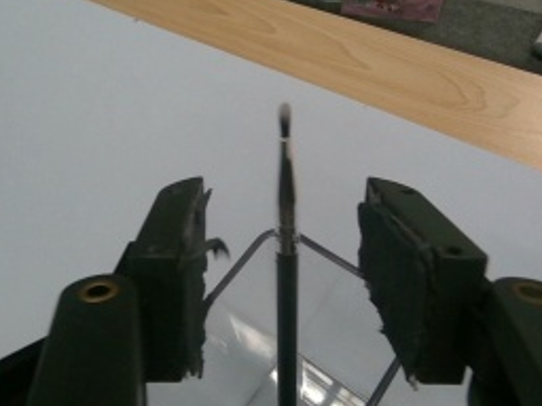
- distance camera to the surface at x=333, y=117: 28.3 cm
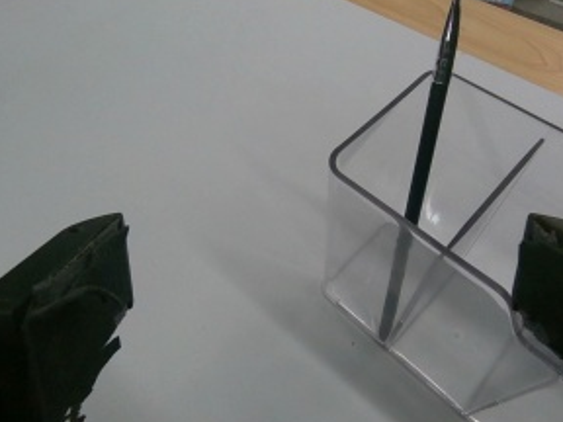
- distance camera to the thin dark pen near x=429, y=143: 15.5 cm
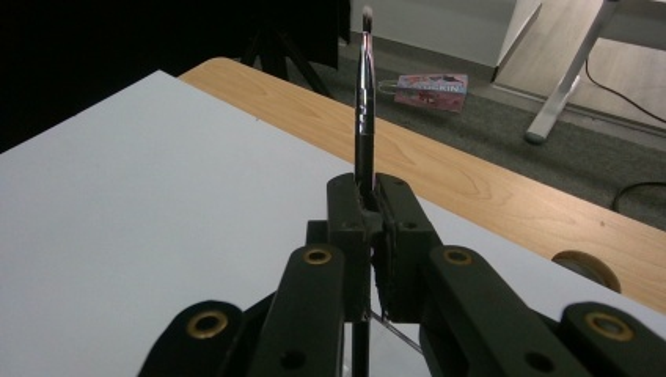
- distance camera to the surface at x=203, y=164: 35.1 cm
